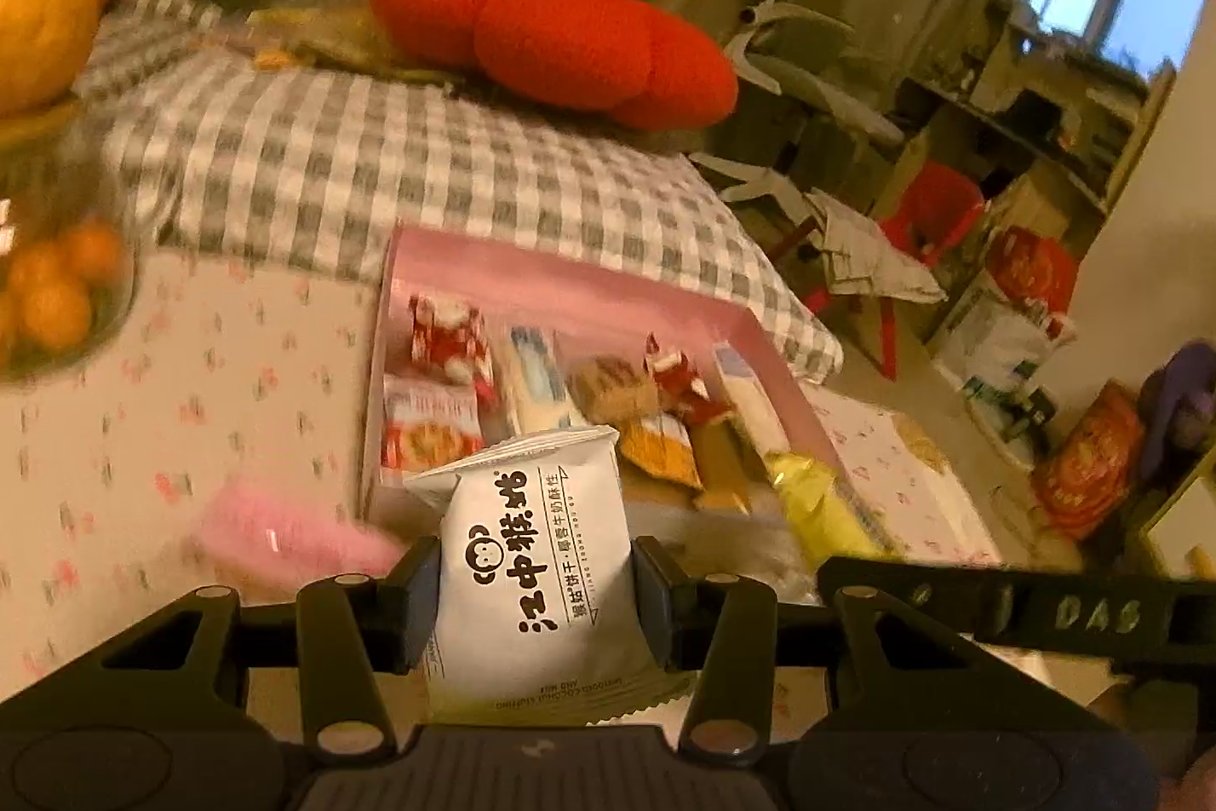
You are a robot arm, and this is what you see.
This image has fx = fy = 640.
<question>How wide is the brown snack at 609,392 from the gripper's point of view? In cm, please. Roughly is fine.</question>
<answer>Approximately 4 cm.</answer>
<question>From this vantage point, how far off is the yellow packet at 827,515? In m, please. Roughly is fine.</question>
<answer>I'd say 0.19 m.</answer>
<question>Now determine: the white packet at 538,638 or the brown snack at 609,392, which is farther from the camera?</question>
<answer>The brown snack is further.</answer>
